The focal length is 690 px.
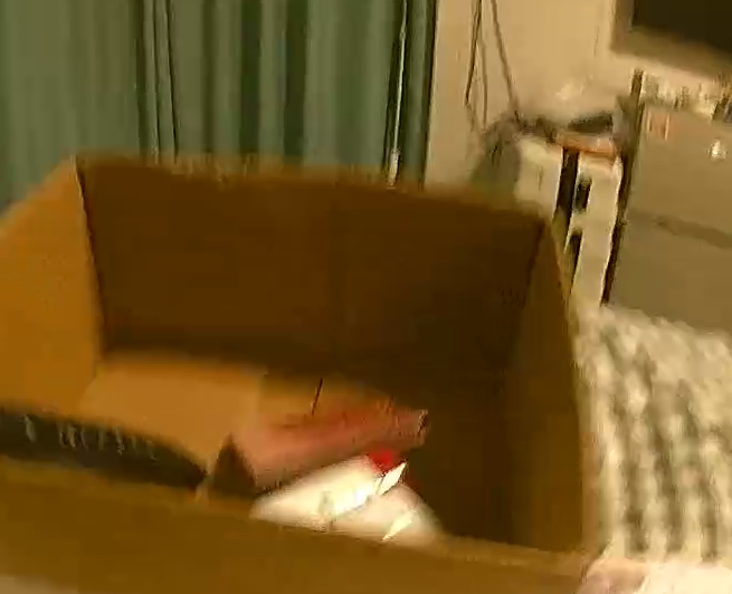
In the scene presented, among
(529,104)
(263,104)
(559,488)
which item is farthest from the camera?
(263,104)

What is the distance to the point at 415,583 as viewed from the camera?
14.1 cm

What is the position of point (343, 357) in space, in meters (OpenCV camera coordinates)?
(-0.011, 0.030, 0.336)

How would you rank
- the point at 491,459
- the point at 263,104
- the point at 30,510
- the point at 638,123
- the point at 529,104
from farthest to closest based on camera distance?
the point at 263,104 → the point at 529,104 → the point at 638,123 → the point at 491,459 → the point at 30,510

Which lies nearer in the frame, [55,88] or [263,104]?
[55,88]

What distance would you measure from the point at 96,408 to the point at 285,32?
1.953 m

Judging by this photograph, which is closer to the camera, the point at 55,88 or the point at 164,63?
the point at 55,88

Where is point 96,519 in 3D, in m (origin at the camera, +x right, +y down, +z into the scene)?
(-0.062, 0.049, 0.142)

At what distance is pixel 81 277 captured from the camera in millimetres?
305

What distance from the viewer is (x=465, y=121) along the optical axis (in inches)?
79.64

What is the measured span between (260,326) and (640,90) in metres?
1.677

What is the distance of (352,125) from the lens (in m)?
2.127

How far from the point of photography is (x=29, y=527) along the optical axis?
14.8 cm

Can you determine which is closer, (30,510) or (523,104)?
(30,510)

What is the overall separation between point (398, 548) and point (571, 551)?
0.046 meters

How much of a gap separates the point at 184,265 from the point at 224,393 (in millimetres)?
65

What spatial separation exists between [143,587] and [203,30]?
2.172m

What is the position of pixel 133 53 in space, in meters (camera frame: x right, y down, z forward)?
(-0.709, -0.835, 2.068)

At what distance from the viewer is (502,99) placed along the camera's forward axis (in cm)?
197.4

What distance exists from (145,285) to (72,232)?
49 mm

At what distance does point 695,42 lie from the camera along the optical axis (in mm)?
1738

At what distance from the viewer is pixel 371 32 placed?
2.020 metres

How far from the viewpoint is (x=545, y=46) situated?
1.890 meters
